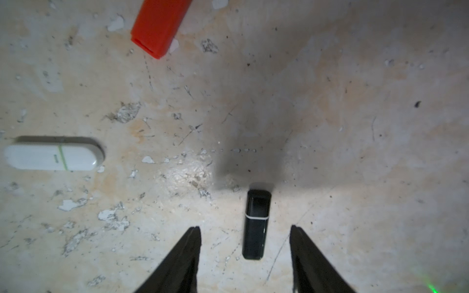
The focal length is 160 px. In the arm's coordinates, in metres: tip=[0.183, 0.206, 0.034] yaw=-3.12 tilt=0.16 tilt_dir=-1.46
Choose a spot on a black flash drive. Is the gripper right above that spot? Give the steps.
Black flash drive: pixel (258, 206)
Going straight down, the gripper lands at: (239, 204)
Error right in the picture ≈ 0.013 m
Error up in the picture ≈ 0.004 m
Picture right, in the arm's axes = (cos(yaw), sin(yaw)) = (cos(-3.12), sin(-3.12)) = (-1.000, -0.022)
Picture up, in the arm's axes = (-sin(yaw), cos(yaw)) = (0.022, -1.000)
Move = error right · picture right + error up · picture up = 0.013 · (-1.000, -0.022) + 0.004 · (0.022, -1.000) = (-0.013, -0.004) m
Target = tip + move = (0.183, 0.206) + (-0.013, -0.004) = (0.170, 0.202) m
Length of the move = √((-0.013)² + (-0.004)²) = 0.014 m
Lined up (within 0.02 m)? 0.014 < 0.02, so yes
